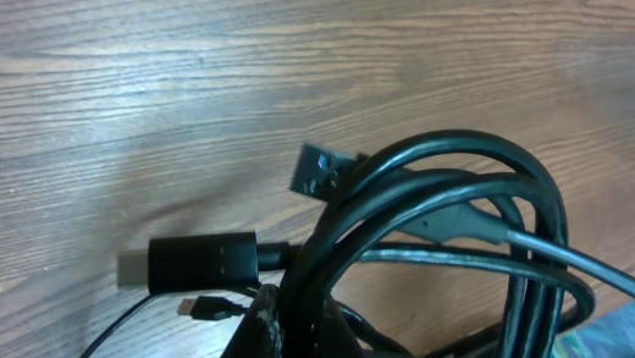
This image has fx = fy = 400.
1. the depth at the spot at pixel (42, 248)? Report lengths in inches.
11.7
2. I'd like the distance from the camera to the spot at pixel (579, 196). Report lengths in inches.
20.5
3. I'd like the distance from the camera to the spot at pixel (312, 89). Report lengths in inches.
14.4
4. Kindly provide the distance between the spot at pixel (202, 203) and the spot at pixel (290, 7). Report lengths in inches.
7.4
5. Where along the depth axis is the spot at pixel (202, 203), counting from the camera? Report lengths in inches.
13.4
